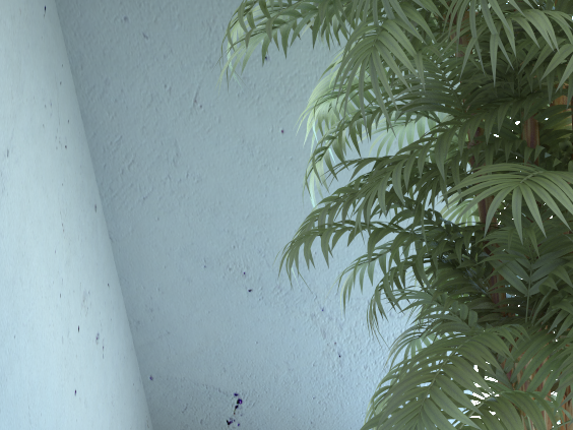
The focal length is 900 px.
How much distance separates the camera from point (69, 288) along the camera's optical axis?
7.68 ft

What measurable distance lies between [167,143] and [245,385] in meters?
0.98

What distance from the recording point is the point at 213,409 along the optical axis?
3.15 m

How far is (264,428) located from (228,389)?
0.74 feet

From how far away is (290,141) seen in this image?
2.50m

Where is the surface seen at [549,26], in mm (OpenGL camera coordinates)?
(326, 233, -1113)

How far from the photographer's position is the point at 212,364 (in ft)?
9.91

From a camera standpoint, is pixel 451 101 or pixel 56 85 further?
pixel 56 85

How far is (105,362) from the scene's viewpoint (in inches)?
104

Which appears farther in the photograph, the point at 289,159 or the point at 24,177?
the point at 289,159

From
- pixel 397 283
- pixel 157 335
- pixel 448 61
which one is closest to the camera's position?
pixel 448 61

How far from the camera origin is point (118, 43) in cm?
235

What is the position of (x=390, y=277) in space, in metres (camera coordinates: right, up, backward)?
(0.17, -0.10, -1.44)

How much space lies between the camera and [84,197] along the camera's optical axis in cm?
249

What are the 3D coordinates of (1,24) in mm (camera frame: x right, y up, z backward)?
(-611, 408, -1931)

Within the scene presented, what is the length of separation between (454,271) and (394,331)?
4.69 ft

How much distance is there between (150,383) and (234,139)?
1033 millimetres

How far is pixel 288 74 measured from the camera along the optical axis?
2375 mm

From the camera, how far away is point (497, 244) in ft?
4.97

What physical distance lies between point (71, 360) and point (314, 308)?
2.72ft

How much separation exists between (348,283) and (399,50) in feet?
2.05

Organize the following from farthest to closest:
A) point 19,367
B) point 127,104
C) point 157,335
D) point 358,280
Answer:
point 157,335
point 358,280
point 127,104
point 19,367

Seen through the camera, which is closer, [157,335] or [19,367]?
[19,367]
